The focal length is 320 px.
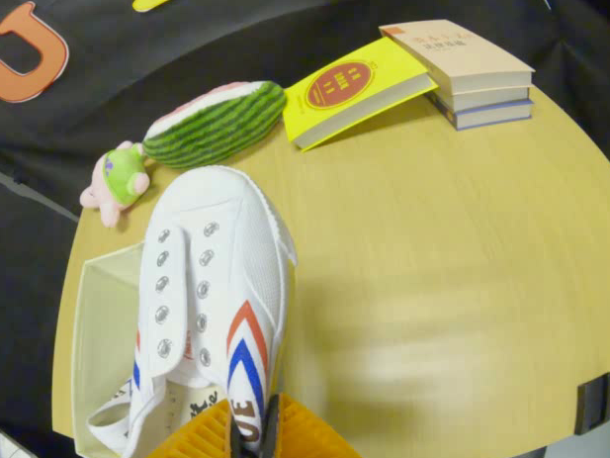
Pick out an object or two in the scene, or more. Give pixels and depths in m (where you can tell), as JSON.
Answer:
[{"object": "desk", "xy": [451, 307], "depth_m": 0.352}, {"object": "white shoe", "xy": [209, 277]}, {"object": "open storage box", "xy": [105, 336], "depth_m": 0.331}]

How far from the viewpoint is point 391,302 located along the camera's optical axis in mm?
378

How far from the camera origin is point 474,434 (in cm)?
25.8

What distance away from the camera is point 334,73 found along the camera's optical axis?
1.781 ft

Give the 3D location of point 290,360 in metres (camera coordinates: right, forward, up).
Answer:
(-0.015, 0.374, -0.187)

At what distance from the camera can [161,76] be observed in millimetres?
654

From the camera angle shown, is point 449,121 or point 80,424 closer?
point 80,424

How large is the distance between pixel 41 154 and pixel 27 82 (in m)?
0.302

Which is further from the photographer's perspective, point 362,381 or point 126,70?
point 126,70

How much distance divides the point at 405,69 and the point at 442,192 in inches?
9.02

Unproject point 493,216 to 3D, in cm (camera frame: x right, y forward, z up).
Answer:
(26.0, 39.2, 3.1)

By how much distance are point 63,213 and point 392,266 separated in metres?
1.092

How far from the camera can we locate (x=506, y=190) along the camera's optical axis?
40.5 centimetres

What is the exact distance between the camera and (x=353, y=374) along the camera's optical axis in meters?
0.343

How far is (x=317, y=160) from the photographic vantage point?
1.767 feet

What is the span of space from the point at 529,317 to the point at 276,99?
0.561 meters

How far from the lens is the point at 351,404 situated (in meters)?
0.323
